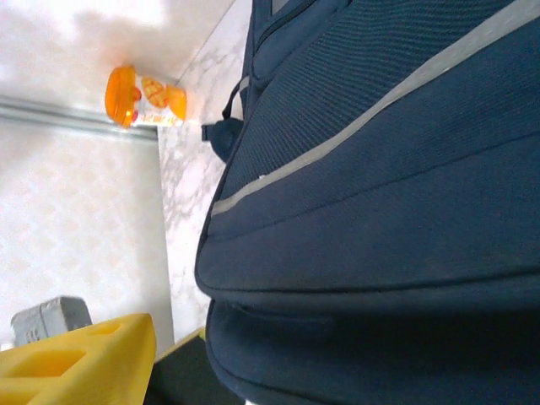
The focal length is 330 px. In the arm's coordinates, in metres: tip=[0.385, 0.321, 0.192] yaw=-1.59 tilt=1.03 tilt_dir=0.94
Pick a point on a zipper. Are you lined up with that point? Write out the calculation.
Zipper: pixel (265, 37)
Where the gripper would land if lowered straight down: (507, 281)
Gap right in the picture ≈ -0.122 m
Gap up in the picture ≈ 0.179 m
Picture right, in the arm's axes = (cos(yaw), sin(yaw)) = (cos(-1.59), sin(-1.59)) = (-0.019, -1.000)
Picture up, in the arm's axes = (-sin(yaw), cos(yaw)) = (1.000, -0.019)
Move = gap right · picture right + gap up · picture up = -0.122 · (-0.019, -1.000) + 0.179 · (1.000, -0.019) = (0.181, 0.119) m
New position = tip + move = (0.385, 0.321) + (0.181, 0.119) = (0.566, 0.440) m
Distance to move = √(0.181² + 0.119²) = 0.217 m
Lined up (within 0.02 m)? 0.217 ≥ 0.02, so no
